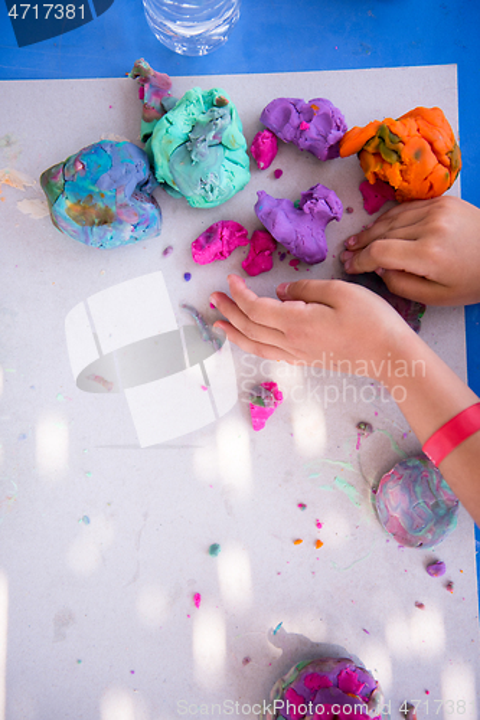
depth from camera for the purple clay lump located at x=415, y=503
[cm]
35.2 cm
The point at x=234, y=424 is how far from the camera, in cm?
37.0 cm
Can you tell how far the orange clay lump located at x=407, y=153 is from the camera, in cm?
32.6 cm
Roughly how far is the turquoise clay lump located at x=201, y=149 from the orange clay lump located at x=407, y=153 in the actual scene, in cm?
12.5 cm
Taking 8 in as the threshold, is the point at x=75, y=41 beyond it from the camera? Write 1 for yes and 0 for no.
1
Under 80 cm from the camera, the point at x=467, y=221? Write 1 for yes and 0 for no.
1
